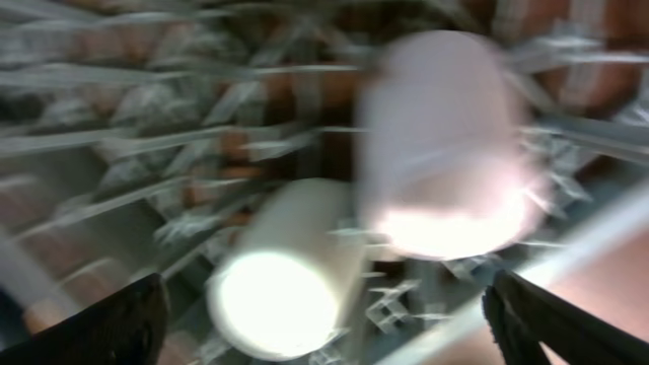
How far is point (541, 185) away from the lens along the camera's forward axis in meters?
0.19

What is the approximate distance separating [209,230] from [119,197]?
0.261 ft

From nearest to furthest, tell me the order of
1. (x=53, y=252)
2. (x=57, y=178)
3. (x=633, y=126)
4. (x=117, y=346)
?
1. (x=117, y=346)
2. (x=633, y=126)
3. (x=53, y=252)
4. (x=57, y=178)

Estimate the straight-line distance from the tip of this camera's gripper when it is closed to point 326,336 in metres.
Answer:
0.05

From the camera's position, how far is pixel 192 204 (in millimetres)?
252

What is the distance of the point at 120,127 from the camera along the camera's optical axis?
0.798 feet

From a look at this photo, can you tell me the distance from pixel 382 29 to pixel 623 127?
0.442 ft

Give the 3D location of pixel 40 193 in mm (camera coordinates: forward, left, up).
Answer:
(223, 192, -8)

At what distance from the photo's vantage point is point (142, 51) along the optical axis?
22.1 cm

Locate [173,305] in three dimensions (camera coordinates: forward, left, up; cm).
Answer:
(23.8, 10.8, -9.1)

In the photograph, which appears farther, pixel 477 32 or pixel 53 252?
pixel 53 252

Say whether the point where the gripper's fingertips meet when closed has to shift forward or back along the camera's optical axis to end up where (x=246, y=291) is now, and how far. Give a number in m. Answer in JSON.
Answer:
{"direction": "forward", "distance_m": 0.043}

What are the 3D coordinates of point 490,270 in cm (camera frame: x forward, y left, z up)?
(20.7, -10.7, -5.6)

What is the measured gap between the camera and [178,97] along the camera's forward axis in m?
0.23

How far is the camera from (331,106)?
0.680ft

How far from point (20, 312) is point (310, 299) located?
1.218 ft

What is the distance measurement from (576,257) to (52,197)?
33.7 centimetres

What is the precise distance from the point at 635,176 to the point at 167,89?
0.28 metres

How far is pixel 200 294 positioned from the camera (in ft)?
0.84

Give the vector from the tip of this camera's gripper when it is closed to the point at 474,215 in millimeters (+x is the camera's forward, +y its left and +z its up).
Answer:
(25, -56, 22)

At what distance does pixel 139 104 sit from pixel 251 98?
0.09 meters

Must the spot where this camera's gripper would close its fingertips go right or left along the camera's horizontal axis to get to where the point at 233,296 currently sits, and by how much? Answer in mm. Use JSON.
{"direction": "left", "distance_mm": 37}

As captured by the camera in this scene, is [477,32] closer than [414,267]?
Yes

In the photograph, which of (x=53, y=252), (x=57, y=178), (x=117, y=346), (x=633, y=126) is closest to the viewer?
(x=117, y=346)

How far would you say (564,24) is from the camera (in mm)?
163

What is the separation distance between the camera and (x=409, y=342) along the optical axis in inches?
8.72
